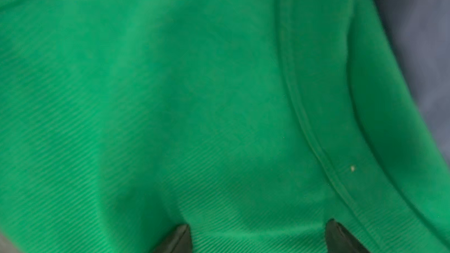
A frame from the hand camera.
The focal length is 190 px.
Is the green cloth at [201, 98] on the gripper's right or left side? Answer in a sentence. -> In this image, the green cloth sits on the gripper's left.
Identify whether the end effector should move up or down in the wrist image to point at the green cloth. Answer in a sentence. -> For pointing at the green cloth, the required shift in the wrist image is up.
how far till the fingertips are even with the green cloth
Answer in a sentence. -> The green cloth lies ahead of the gripper tips, along the gripper axis, by 1.4 cm.
